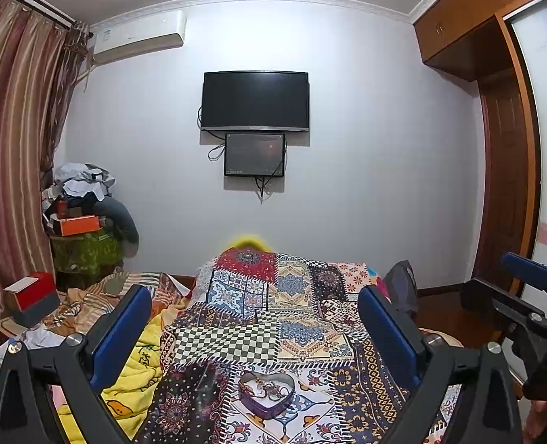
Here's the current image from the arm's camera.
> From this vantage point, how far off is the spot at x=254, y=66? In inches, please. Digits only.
59.6
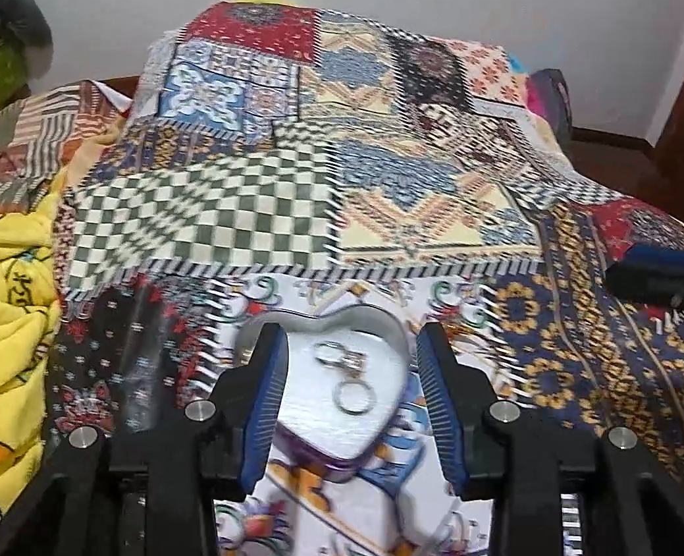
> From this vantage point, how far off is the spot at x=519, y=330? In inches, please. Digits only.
11.2
